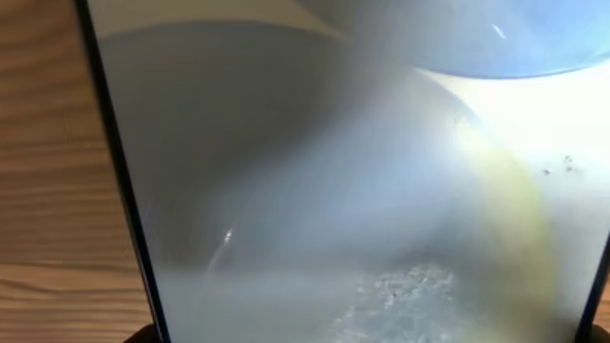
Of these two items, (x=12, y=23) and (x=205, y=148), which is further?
(x=12, y=23)

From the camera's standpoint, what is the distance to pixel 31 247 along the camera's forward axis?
0.210 meters

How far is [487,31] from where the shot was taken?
0.192ft

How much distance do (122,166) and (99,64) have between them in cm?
1.5

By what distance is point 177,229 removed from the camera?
0.077 meters

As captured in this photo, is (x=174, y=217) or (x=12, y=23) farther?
(x=12, y=23)

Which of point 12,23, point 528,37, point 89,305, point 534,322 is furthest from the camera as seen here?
point 89,305

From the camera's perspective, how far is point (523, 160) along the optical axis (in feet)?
0.216

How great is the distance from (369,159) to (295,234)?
1.7cm

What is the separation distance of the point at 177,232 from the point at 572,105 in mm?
59

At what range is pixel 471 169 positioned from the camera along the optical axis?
6.7 cm

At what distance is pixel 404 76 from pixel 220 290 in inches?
1.77

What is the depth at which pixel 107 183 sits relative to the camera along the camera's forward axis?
19.9cm

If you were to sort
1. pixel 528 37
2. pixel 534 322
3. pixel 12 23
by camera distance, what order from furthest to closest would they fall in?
pixel 12 23, pixel 534 322, pixel 528 37

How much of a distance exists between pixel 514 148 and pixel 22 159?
0.185 m

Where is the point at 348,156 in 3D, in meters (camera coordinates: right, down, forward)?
(0.006, -0.002, 0.068)

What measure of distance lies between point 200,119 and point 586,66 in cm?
5.0

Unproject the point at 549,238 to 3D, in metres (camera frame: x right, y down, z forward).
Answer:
(0.037, 0.010, 0.071)

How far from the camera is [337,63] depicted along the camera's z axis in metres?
0.062

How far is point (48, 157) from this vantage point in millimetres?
194

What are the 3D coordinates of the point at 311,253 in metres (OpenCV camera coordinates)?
(0.001, 0.013, 0.077)

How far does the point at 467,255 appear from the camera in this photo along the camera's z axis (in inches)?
2.92

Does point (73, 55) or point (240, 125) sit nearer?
point (240, 125)
